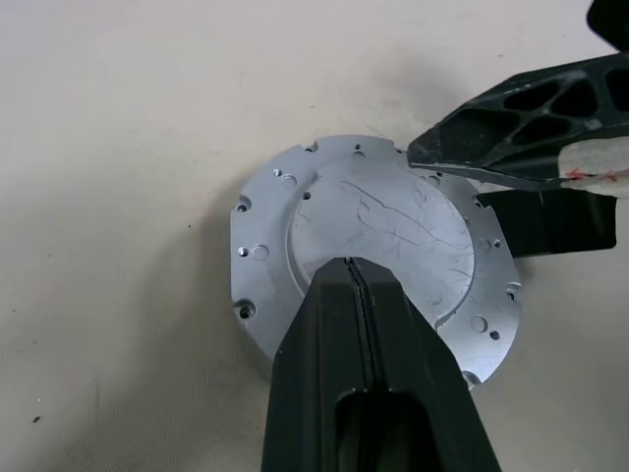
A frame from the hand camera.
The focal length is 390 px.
I need to know: is the surface at <246, 157> over 5 in from the camera? True or false?
=> true
Can you measure the surface at <203, 235> to the surface at <193, 294>, in inches? Just the number.
=> 0.9
Could you estimate how far the surface at <193, 294> is from the camera, in inches? Just the number.
=> 5.3
is the surface at <22, 407> further away than 6 in from cam
True or false?
=> false
what is distance between the surface at <22, 407> and the surface at <432, 143>
I need it in inches. Just the number.
=> 5.6
At what distance from the camera does the surface at <432, 143> appear, in inches? Just the number.
=> 4.6
Of the surface at <523, 153> and the surface at <147, 417>, which sits deeper in the scene?
=> surface at <147, 417>
need distance the surface at <523, 153> to the surface at <147, 417>
I need it in inches. Just the number.
=> 5.0
